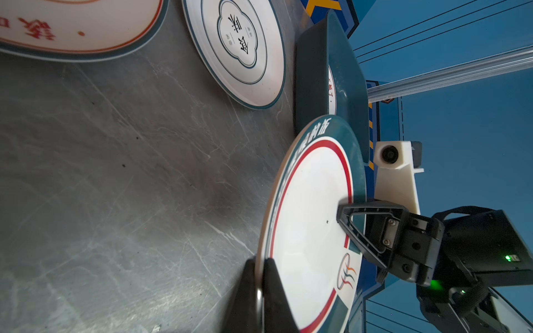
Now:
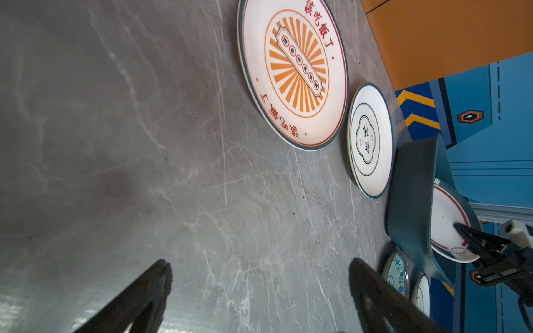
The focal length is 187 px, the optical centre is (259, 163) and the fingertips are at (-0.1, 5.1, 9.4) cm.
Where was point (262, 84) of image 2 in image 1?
out of view
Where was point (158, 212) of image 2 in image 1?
out of view
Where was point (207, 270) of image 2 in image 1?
out of view
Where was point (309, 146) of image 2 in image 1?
[97, 53]
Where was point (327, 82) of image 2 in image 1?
out of view
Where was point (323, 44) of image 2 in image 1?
out of view
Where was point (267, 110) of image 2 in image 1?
out of view
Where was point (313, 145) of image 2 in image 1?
[107, 49]
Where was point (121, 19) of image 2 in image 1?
out of view
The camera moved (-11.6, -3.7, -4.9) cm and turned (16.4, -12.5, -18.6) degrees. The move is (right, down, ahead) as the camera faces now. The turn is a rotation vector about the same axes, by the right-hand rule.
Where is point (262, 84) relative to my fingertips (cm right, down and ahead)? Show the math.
Match in image 1: out of view, so can't triangulate
Estimated depth ≈ 18.3 cm
Right of the camera ≈ 0.2 cm
Down from the camera ≈ -7.3 cm
From the fingertips = (right, down, depth) - fingertips = (0.2, -7.3, 18.3) - (-0.1, 5.1, 9.4) = (0.3, -12.4, 8.9) cm
Would the fingertips close on that exact spot? no
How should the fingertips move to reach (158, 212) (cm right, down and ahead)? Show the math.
Match in image 1: out of view, so can't triangulate
Estimated depth ≈ 13.0 cm
Right of the camera ≈ -7.1 cm
Down from the camera ≈ 3.2 cm
From the fingertips = (right, down, depth) - fingertips = (-7.1, 3.2, 13.0) - (-0.1, 5.1, 9.4) = (-7.0, -1.9, 3.6) cm
Would the fingertips close on that exact spot? no
